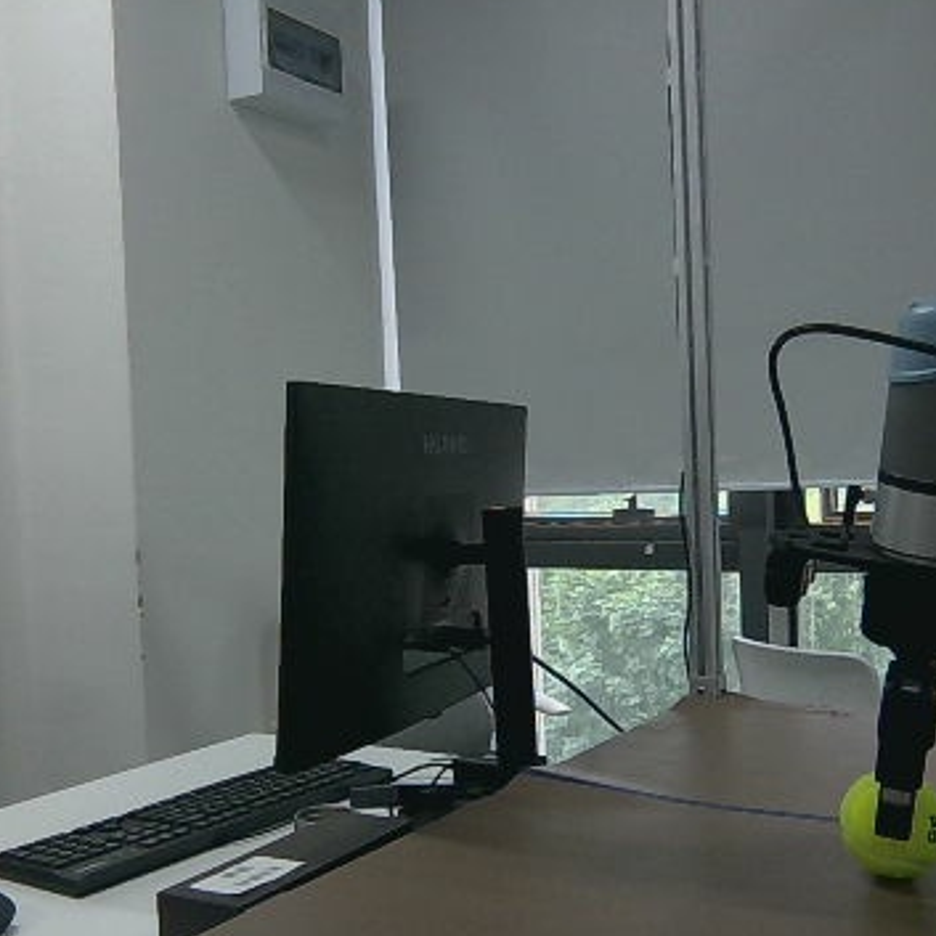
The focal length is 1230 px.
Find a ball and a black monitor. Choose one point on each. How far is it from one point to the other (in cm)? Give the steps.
Ball: pixel (892, 860), depth: about 77.7 cm
Black monitor: pixel (404, 483), depth: about 114.1 cm
Difference across the image: about 42.6 cm
Depth difference = 114.1 - 77.7 = 36.4 cm
Total distance = sqrt(difference across the image^2 + depth difference^2) = sqrt(42.6^2 + 36.4^2) = 56.0 cm
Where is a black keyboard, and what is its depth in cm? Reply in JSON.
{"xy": [86, 860], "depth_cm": 115.2}
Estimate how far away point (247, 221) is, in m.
2.528
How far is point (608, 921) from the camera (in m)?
0.738
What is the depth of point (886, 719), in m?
0.740
